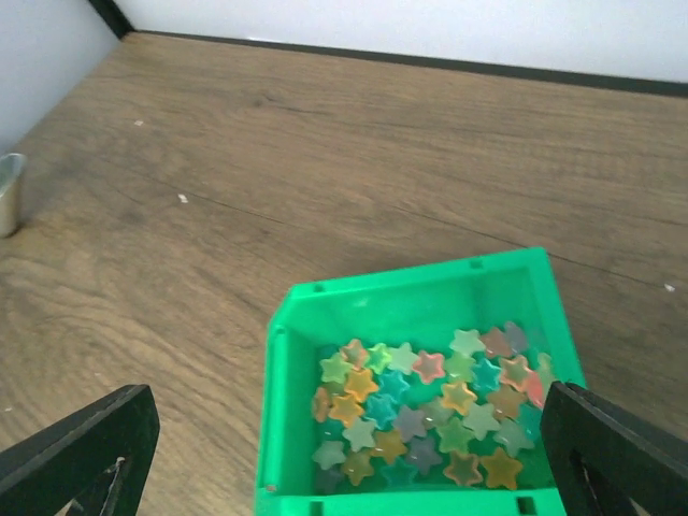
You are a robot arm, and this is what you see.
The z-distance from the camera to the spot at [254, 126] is 47.1 centimeters.
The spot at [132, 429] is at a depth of 8.6 centimeters.
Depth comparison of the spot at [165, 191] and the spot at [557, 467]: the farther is the spot at [165, 191].
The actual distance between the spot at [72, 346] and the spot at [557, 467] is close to 42.3 centimeters.
